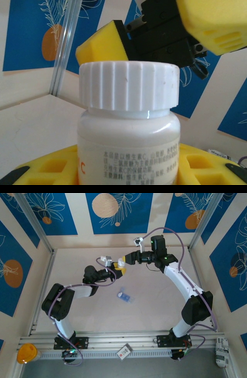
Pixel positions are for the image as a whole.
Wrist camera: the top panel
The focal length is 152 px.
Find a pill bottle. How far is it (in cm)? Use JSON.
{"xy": [129, 131], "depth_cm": 4.8}
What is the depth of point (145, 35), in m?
0.15
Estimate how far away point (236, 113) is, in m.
0.62
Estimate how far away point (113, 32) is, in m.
0.13
